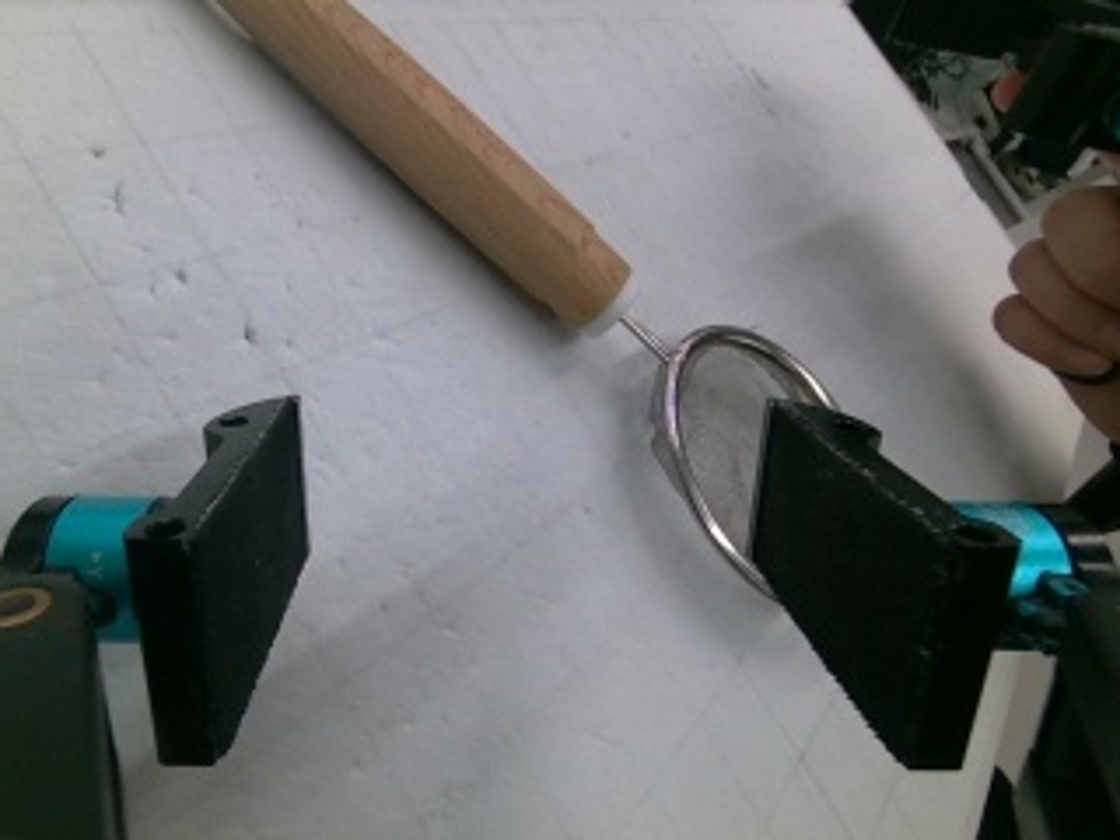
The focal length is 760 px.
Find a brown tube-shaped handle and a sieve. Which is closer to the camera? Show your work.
Brown tube-shaped handle: pixel (383, 96), depth: about 15.1 cm
Sieve: pixel (729, 372), depth: about 20.7 cm
Compare the depths: 15.1 < 20.7
Closer to the camera: brown tube-shaped handle
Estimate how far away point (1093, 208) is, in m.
0.245
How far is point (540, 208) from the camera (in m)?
0.157
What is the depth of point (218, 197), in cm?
13.7
